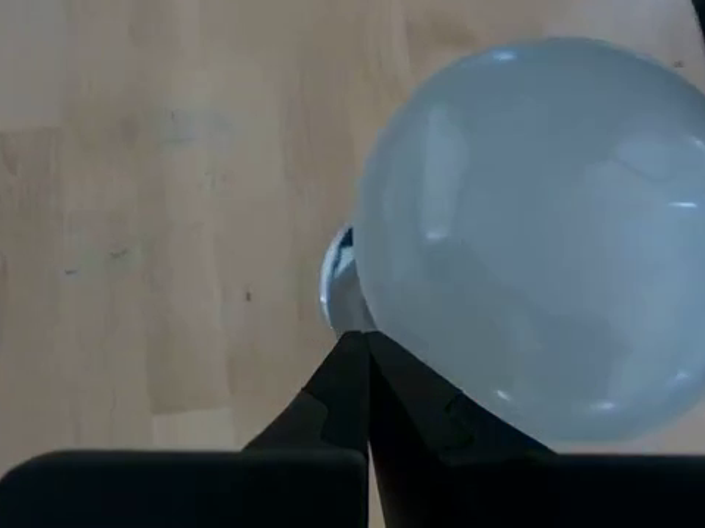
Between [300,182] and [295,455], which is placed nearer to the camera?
[295,455]

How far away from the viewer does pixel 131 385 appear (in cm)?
25.1

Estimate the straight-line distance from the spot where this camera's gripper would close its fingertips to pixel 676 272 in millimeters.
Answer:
72

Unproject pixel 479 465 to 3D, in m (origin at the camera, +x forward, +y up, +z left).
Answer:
(0.051, -0.021, -0.013)

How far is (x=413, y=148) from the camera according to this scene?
11.2cm

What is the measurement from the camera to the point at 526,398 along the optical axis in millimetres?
104

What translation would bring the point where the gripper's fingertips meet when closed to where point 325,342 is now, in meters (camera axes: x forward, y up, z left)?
(0.156, -0.024, 0.018)

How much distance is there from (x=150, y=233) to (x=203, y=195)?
1.47 inches

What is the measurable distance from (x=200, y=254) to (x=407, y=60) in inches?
6.85

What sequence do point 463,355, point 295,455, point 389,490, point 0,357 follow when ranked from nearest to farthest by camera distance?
point 295,455, point 389,490, point 463,355, point 0,357

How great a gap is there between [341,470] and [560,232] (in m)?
0.093

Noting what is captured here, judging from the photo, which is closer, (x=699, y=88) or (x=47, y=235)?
(x=47, y=235)

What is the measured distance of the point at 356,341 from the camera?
0.324ft

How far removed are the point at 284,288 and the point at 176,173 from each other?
9.3 cm

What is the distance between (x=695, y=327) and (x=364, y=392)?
0.081 metres

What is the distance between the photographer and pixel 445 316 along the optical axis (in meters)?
0.105

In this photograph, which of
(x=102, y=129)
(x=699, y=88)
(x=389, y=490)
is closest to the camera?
(x=389, y=490)

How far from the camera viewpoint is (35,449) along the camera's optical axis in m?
0.241

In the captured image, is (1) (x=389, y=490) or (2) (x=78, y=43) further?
(2) (x=78, y=43)

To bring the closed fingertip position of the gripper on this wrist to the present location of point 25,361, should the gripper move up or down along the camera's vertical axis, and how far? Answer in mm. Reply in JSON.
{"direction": "down", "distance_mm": 34}

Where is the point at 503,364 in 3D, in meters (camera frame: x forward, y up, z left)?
(0.104, -0.021, -0.032)

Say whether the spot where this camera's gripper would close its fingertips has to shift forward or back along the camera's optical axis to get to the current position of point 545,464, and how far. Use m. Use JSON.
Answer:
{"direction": "back", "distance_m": 0.073}

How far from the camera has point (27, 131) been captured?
271 millimetres

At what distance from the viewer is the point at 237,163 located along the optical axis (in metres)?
0.279

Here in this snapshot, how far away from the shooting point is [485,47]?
1.008ft

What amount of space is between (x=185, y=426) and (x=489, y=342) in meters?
0.201

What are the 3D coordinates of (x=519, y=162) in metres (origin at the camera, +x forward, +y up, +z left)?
(0.114, 0.024, -0.038)
